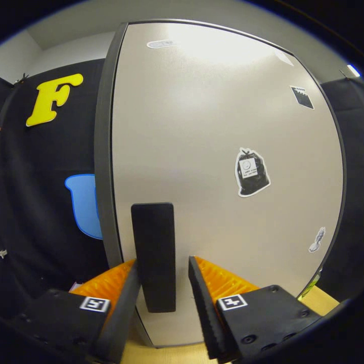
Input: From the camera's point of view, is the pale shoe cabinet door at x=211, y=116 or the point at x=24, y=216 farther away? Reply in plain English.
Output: Seen from the camera, of the point at x=24, y=216 and the pale shoe cabinet door at x=211, y=116 the further one is the point at x=24, y=216.
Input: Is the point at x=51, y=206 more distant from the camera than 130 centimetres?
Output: No
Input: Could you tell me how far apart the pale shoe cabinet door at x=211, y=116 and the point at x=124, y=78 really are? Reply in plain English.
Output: The straight-line distance between the pale shoe cabinet door at x=211, y=116 and the point at x=124, y=78 is 10.5 centimetres.
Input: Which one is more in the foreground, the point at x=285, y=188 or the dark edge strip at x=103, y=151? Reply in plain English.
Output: The nearer to the camera, of the point at x=285, y=188 and the dark edge strip at x=103, y=151, is the dark edge strip at x=103, y=151.
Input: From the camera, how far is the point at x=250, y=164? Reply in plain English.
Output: The point at x=250, y=164 is at a depth of 15.6 centimetres.
